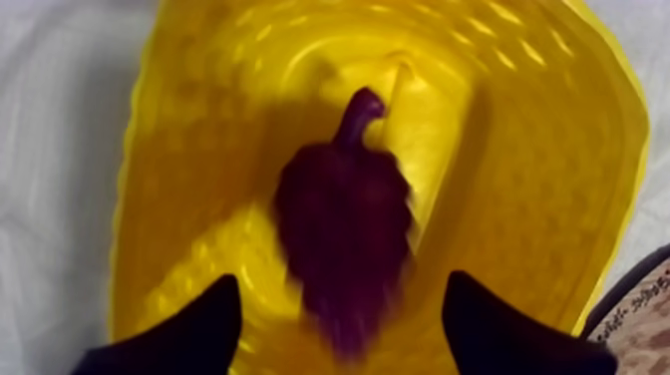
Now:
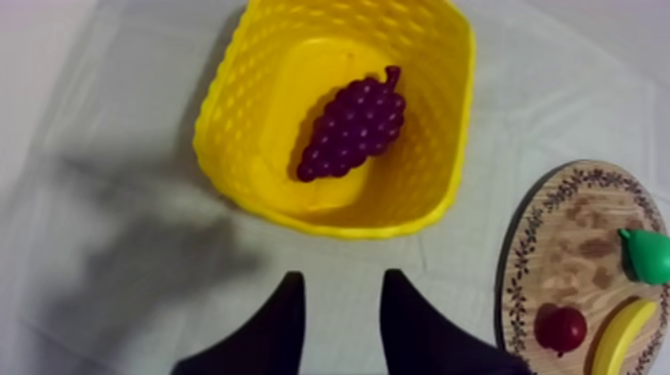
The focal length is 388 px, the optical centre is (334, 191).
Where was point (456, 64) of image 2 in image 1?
[597, 181]
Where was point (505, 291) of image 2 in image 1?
out of view
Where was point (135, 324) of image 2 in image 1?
out of view
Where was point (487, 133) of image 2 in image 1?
hidden
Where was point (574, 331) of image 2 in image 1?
out of view
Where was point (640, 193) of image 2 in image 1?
out of view
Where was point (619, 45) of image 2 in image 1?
out of view
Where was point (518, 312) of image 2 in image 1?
out of view
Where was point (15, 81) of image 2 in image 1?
out of view
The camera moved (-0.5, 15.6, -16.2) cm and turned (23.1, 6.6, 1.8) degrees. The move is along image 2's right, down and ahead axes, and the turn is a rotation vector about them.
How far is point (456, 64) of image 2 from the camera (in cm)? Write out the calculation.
Same point in image 1: (597, 181)
Lens distortion: too large to triangulate
Depth ~ 30.2 cm
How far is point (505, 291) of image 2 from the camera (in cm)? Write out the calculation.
Same point in image 1: out of view, so can't triangulate
Depth ~ 36.4 cm
